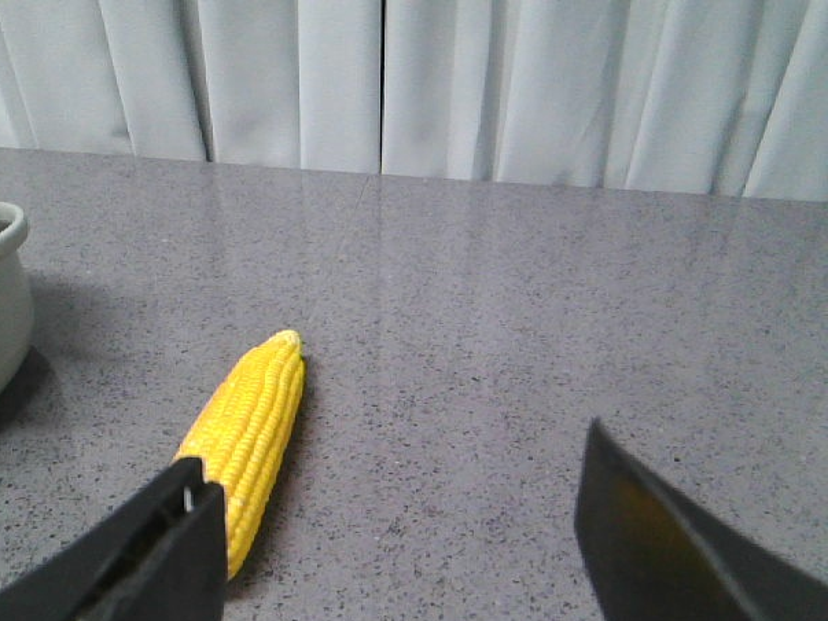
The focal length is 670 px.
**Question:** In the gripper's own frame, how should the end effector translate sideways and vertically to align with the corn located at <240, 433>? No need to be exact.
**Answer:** Left by 3 inches, then down by 4 inches.

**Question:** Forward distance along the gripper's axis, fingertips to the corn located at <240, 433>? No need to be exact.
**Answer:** ~7 inches.

